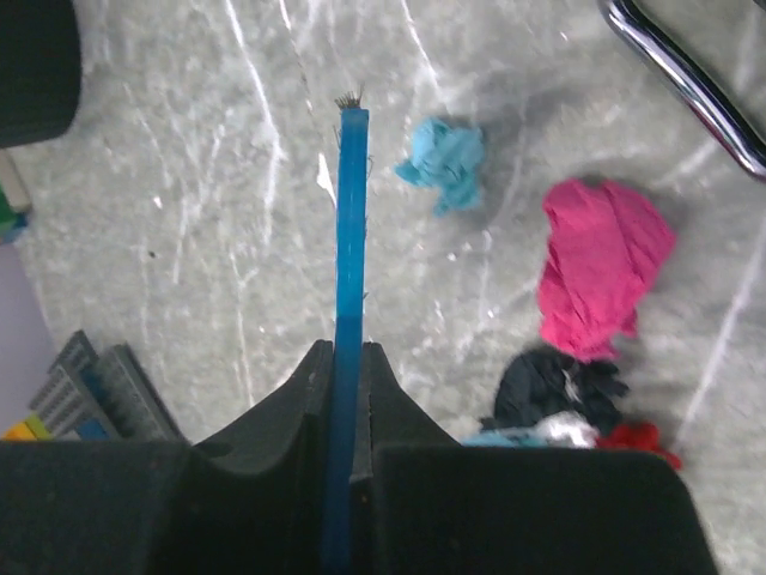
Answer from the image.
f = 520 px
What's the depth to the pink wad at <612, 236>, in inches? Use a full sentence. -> Seen from the camera, the pink wad at <612, 236> lies at a depth of 7.8in.
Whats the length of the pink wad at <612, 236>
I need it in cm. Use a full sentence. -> In real life, the pink wad at <612, 236> is about 7.1cm long.
